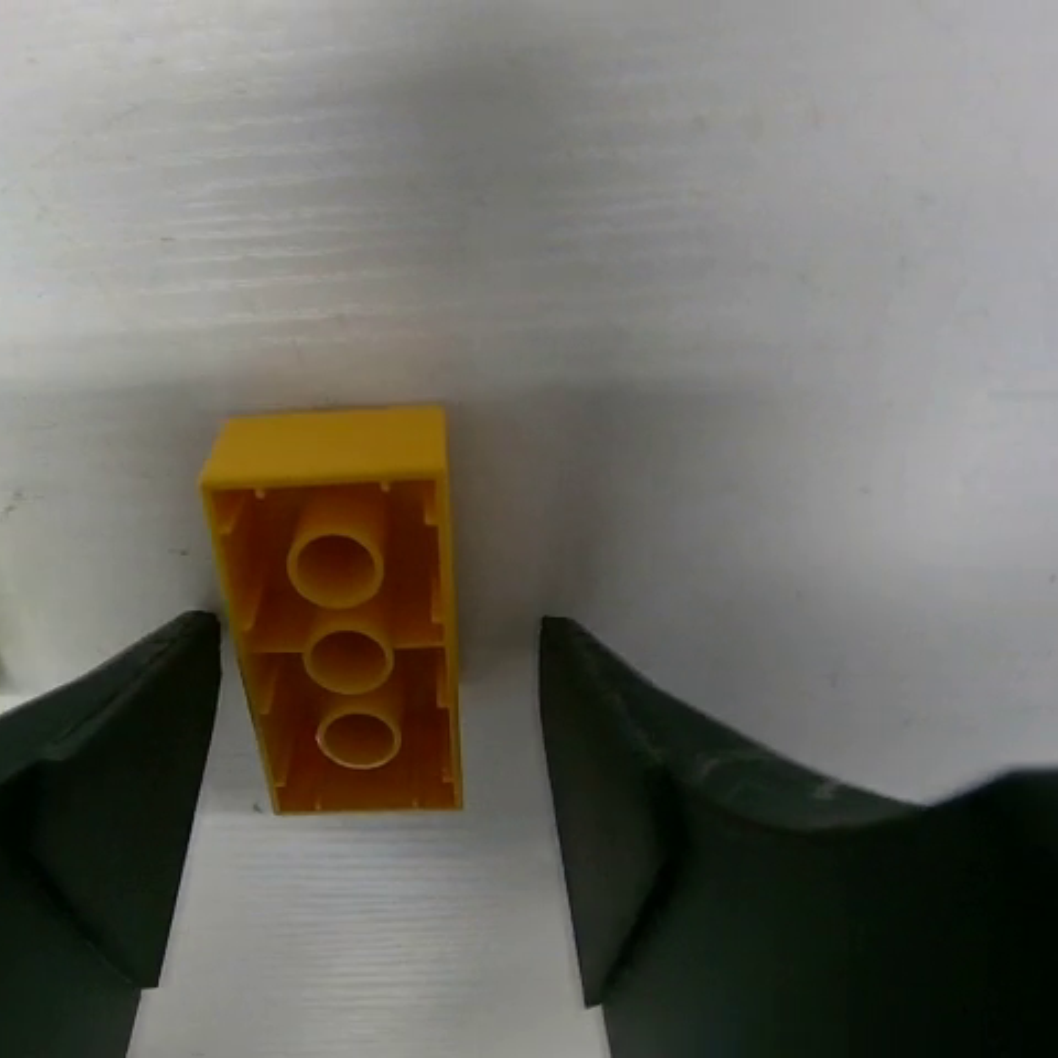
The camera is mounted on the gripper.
Query: Tell me if the yellow toy block would slide into a 1 cm opening without touching the sides. True or false?
Result: False.
Query: Find the depth of the yellow toy block. (in cm)
Result: 11.9 cm.
